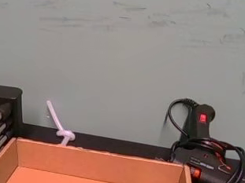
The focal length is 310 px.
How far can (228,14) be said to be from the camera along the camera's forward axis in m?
0.385

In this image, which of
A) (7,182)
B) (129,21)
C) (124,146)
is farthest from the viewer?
(124,146)

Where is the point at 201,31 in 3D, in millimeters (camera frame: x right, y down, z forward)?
(92, -70, 396)

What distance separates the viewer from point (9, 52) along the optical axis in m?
0.438

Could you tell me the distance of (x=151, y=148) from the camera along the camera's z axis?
448mm

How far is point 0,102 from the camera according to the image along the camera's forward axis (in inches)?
13.72

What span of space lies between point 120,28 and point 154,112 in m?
0.122

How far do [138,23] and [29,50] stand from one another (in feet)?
0.507

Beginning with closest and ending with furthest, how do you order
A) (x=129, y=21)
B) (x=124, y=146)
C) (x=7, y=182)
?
(x=7, y=182) → (x=129, y=21) → (x=124, y=146)

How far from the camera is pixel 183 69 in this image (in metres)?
0.415

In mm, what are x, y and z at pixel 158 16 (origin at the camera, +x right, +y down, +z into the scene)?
(41, -89, 396)

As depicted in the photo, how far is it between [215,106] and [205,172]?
0.106 metres

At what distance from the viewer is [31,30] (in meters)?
0.422

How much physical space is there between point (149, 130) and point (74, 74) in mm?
134

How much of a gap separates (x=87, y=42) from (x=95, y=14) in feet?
0.123

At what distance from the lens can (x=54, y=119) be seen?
457mm

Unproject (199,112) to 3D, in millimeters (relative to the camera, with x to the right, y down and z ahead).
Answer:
(98, 28, 418)

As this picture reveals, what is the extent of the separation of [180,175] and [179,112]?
4.39 inches

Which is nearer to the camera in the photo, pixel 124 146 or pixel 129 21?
pixel 129 21

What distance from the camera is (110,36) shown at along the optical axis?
0.411 metres

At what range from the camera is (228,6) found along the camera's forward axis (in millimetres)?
383

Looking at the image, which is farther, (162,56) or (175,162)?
(162,56)
